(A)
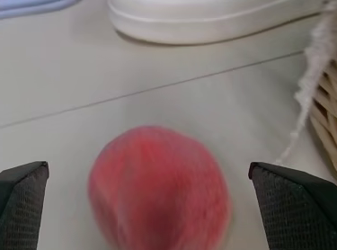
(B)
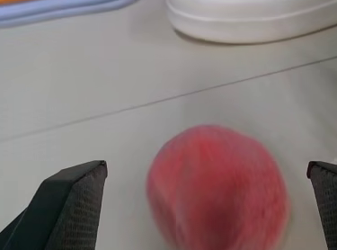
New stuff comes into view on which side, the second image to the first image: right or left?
right
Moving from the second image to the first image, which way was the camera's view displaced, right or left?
right
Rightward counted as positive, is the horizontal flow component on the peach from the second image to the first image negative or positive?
negative
